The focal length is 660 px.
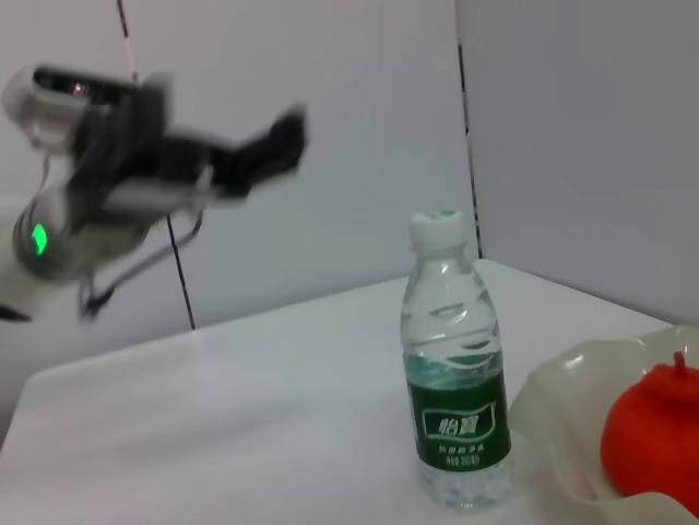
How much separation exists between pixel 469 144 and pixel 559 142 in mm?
196

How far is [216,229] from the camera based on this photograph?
84.2 centimetres

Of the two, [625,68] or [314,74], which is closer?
[625,68]

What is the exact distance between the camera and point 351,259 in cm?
90.6

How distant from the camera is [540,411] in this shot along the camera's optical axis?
419 mm

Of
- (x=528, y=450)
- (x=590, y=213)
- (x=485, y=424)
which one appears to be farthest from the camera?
(x=590, y=213)

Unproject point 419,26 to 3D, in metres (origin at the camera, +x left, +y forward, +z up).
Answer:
(-0.082, 0.859, 0.306)

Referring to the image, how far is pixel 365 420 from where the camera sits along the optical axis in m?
0.544

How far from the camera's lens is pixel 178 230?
833mm

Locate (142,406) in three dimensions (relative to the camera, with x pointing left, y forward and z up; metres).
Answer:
(0.207, 0.643, -0.137)

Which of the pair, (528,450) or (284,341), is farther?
(284,341)

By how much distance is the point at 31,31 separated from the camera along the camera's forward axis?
730mm

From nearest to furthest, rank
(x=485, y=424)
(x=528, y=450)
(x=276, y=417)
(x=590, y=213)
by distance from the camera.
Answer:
(x=485, y=424)
(x=528, y=450)
(x=276, y=417)
(x=590, y=213)

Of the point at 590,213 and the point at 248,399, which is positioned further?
the point at 590,213

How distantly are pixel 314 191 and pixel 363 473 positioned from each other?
18.54 inches

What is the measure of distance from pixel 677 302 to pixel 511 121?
297mm

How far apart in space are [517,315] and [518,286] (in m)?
0.098

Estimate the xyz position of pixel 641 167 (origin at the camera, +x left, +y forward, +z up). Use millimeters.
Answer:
(-269, 631, 91)

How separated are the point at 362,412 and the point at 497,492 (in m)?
0.175

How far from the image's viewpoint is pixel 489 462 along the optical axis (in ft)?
1.293

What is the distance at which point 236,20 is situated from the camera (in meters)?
0.792

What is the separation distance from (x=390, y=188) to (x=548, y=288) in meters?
0.251

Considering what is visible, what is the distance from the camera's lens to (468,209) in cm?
93.9
